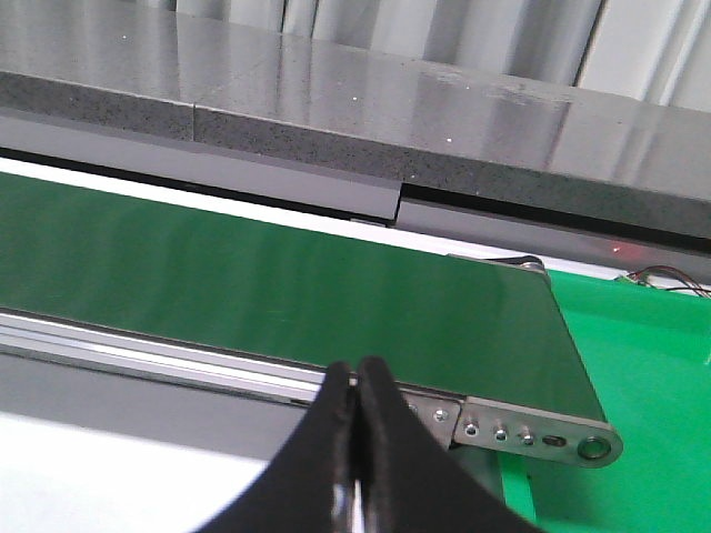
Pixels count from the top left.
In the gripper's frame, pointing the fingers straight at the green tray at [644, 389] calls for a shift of 0.219 meters right and 0.174 meters down.
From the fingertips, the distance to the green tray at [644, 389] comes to 0.384 meters.
